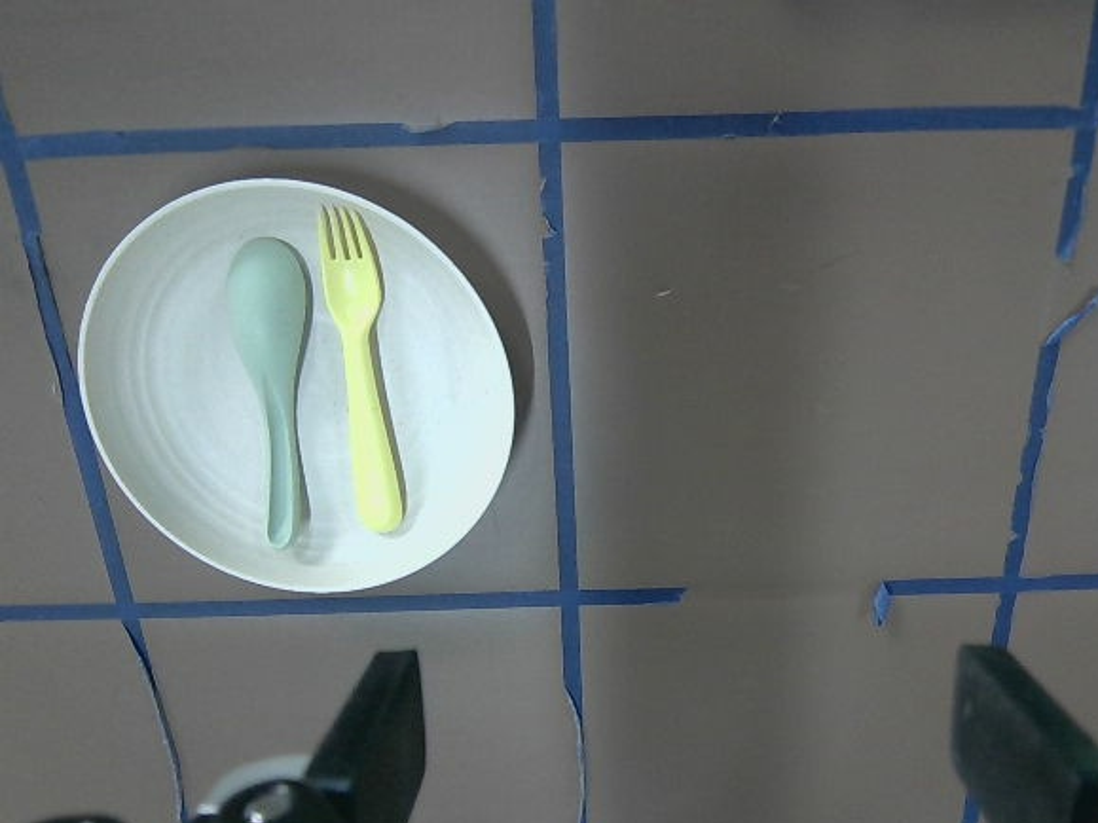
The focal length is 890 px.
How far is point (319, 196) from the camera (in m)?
0.386
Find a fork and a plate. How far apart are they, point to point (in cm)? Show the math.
Fork: pixel (361, 380), depth ≈ 42.1 cm
Plate: pixel (188, 380), depth ≈ 42.8 cm
Offset across the image ≈ 8.5 cm
Depth offset = 42.8 − 42.1 = 0.7 cm
Distance = √(offset across the image² + depth offset²) = √(8.5² + 0.7²) = 8.5 cm
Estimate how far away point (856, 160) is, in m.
0.397
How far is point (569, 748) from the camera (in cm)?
51.3
